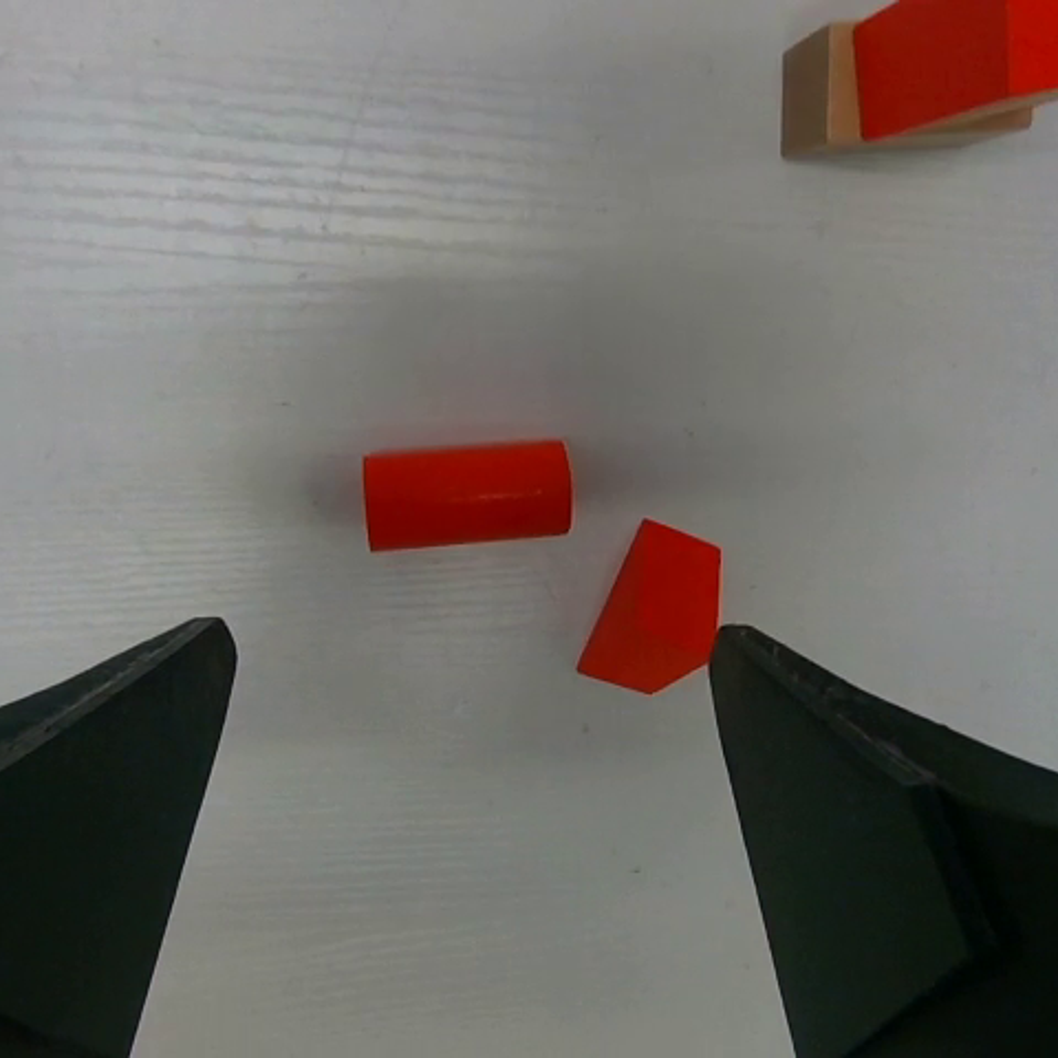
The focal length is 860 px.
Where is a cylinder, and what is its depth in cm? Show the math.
Pixel: (430, 497)
Endpoints: (364, 503), (571, 487)
Apparent size = √((571 − 364)² + (503 − 487)²) = 208 px
Actual size ≈ 4.9 cm
Depth = focal length × actual size / apparent size = 860 × 4.9 / 208 = 20.3 cm
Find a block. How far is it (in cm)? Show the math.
Pixel: (655, 629)
Endpoints: (631, 689), (695, 539)
Apparent size = √((695 − 631)² + (689 − 539)²) = 163 px
Actual size ≈ 4.6 cm
Depth = focal length × actual size / apparent size = 860 × 4.6 / 163 = 24.3 cm
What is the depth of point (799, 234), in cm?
21.9
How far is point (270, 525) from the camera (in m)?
0.223
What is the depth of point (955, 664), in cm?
26.2
